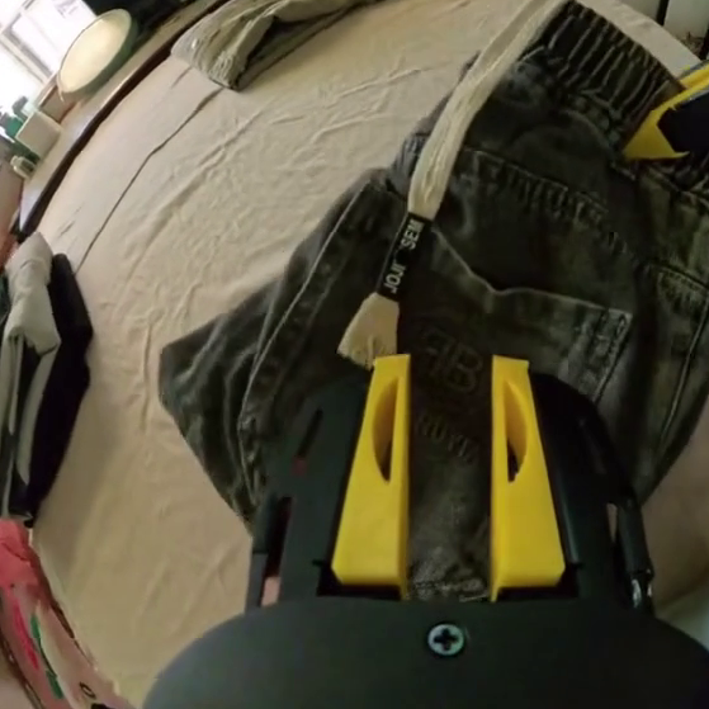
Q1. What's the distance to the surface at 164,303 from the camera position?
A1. The camera is 430 millimeters from the surface at 164,303.

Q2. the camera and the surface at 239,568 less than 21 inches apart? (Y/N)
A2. Y

